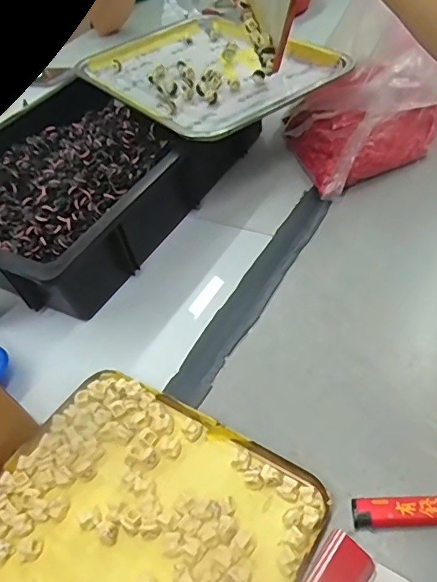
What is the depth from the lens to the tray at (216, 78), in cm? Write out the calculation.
Opposite edges: (78, 75), (352, 64)
Real size across the line of sight ~ 38.6 cm
Size in the image = sqrt((352 - 78)**2 + (75 - 64)**2) = 274 px
Focal length ~ 480 px
Depth = focal length * real size / size in the image = 480 * 38.6 / 274 = 67.6 cm
